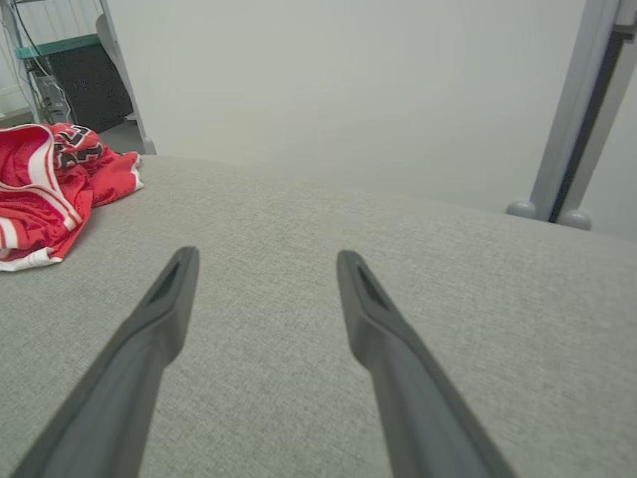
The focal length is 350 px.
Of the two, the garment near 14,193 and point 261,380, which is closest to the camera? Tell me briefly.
That would be point 261,380.
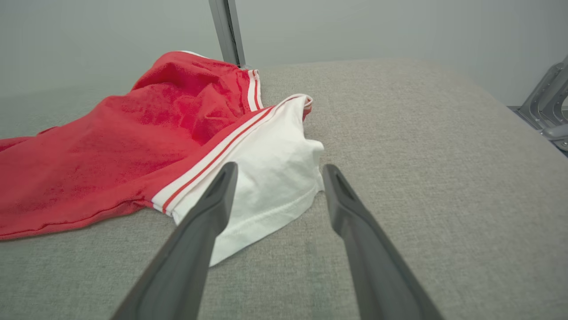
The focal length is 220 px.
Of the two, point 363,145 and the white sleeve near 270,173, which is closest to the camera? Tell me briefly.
That would be the white sleeve near 270,173.
